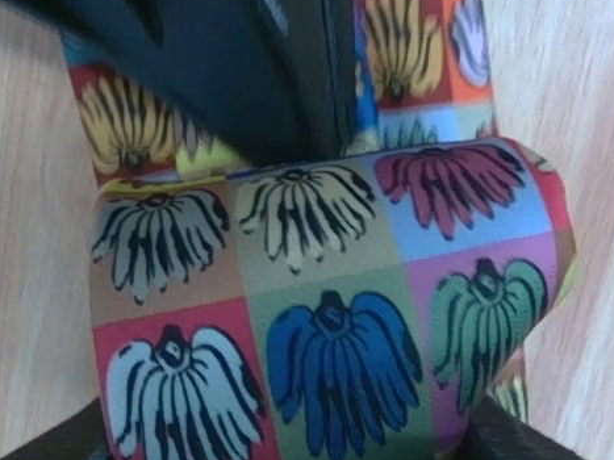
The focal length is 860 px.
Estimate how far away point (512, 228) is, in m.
0.108
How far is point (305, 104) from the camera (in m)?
0.124
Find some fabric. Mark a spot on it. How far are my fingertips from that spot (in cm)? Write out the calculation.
Where the fingertips would meet: at (299, 371), depth ~ 14.9 cm
Fabric: at (324, 291), depth ~ 10.3 cm
Forward = object depth - fingertip depth = 10.3 - 14.9 = -4.6 cm
Right of the fingertips ~ 0.3 cm
Down from the fingertips ~ -1.5 cm
Total distance = sqrt(forward**2 + right**2 + down**2) = sqrt((-4.6)**2 + 0.3**2 + (-1.5)**2) = 4.8 cm
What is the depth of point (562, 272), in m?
0.111
